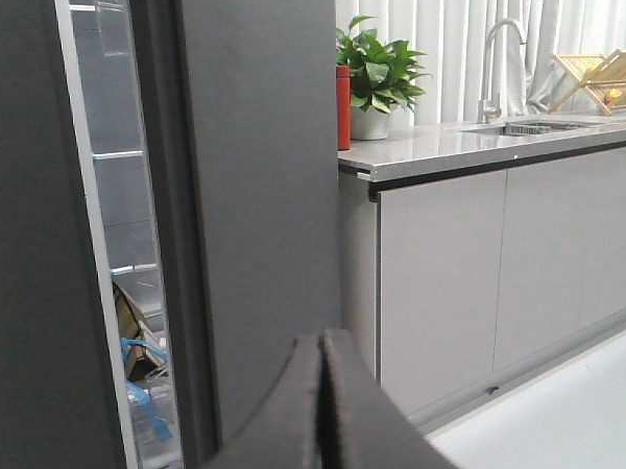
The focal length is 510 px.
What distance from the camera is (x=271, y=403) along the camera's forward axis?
0.082 metres

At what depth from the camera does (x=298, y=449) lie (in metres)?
0.070

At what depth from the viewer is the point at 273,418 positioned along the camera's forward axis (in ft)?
0.255

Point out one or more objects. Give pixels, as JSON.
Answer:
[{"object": "tap", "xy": [486, 109]}, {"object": "dish rack", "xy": [606, 77]}, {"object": "plant", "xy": [380, 71]}, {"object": "red bottle", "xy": [343, 106]}]

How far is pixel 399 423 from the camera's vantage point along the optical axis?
0.255ft

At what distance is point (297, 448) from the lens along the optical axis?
2.75 inches

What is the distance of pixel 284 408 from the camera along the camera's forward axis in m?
0.081

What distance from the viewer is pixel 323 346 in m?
0.104

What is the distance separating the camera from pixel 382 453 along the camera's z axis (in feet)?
0.228
